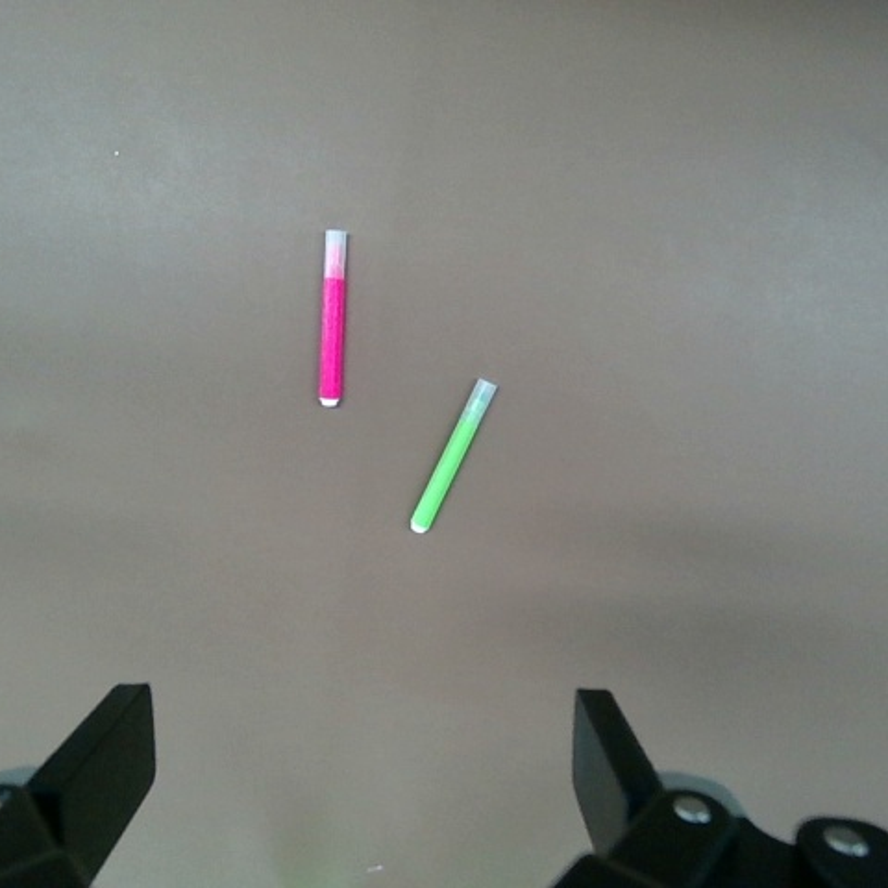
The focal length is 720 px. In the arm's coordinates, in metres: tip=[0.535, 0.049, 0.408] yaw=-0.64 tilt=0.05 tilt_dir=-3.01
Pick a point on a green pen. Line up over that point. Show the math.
Green pen: at (481, 396)
Going straight down, the gripper lands at: (419, 442)
Offset right in the image ≈ 0.050 m
Offset up in the image ≈ 0.037 m
Image right, in the arm's axes = (cos(yaw), sin(yaw)) = (cos(-0.64), sin(-0.64)) = (0.802, -0.597)
Image up, in the arm's axes = (-sin(yaw), cos(yaw)) = (0.597, 0.802)
Move = offset right × image right + offset up × image up = 0.050 × (0.802, -0.597) + 0.037 × (0.597, 0.802) = (0.062, 0.000) m
Target = tip + move = (0.535, 0.049) + (0.062, 0.000) = (0.597, 0.049) m
Length of the move = √(0.062² + 0.000²) = 0.062 m
Lined up before moving (within 0.02 m)? 0.062 ≥ 0.02, so no
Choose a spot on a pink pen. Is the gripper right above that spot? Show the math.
Pink pen: at (333, 239)
Going straight down, the gripper lands at: (419, 442)
Offset right in the image ≈ -0.063 m
Offset up in the image ≈ 0.158 m
Image right, in the arm's axes = (cos(yaw), sin(yaw)) = (cos(-0.64), sin(-0.64)) = (0.802, -0.597)
Image up, in the arm's axes = (-sin(yaw), cos(yaw)) = (0.597, 0.802)
Move = offset right × image right + offset up × image up = -0.063 × (0.802, -0.597) + 0.158 × (0.597, 0.802) = (0.044, 0.164) m
Target = tip + move = (0.535, 0.049) + (0.044, 0.164) = (0.579, 0.213) m
Length of the move = √(0.044² + 0.164²) = 0.170 m
Lined up (within 0.02 m)? 0.170 ≥ 0.02, so no
